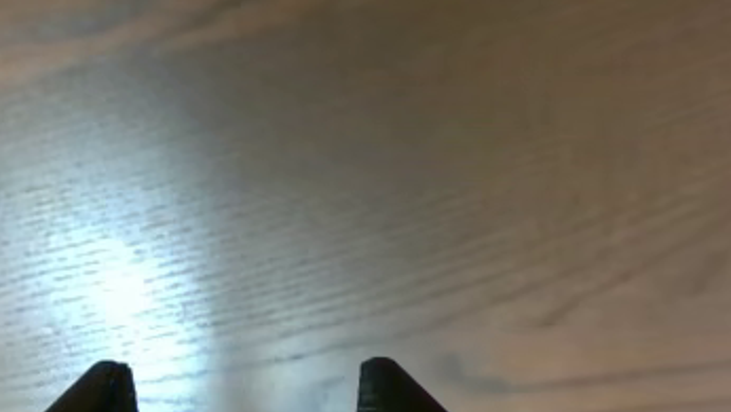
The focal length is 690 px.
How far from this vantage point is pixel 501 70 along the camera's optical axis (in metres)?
0.30

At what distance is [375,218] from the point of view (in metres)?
0.32

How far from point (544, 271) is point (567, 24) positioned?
0.12 metres

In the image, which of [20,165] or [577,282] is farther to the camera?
[577,282]

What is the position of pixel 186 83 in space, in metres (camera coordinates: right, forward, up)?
(-0.074, 0.274, 0.051)

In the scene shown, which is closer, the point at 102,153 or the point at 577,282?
the point at 102,153

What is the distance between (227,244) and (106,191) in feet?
0.20

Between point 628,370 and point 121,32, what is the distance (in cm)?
30.4

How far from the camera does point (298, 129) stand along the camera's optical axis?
0.964ft

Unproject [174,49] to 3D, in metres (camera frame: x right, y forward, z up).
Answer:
(-0.077, 0.267, 0.063)

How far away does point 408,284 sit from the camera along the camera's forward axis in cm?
33.9

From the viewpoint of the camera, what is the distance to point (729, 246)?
1.197 feet

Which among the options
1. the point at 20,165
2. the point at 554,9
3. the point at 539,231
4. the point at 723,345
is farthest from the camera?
the point at 723,345

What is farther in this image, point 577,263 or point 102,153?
point 577,263

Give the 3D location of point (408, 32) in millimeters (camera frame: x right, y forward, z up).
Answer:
(17, 285, 71)

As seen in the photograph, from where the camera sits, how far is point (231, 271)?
1.038ft

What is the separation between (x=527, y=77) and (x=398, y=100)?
0.06m

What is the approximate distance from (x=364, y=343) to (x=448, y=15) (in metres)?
0.16

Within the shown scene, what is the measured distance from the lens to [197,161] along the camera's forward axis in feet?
0.95

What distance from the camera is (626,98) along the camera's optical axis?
319 millimetres

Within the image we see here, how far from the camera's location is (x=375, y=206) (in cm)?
31.7

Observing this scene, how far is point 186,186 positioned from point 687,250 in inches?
9.45

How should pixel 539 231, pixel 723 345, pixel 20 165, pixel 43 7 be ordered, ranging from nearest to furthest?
pixel 43 7
pixel 20 165
pixel 539 231
pixel 723 345
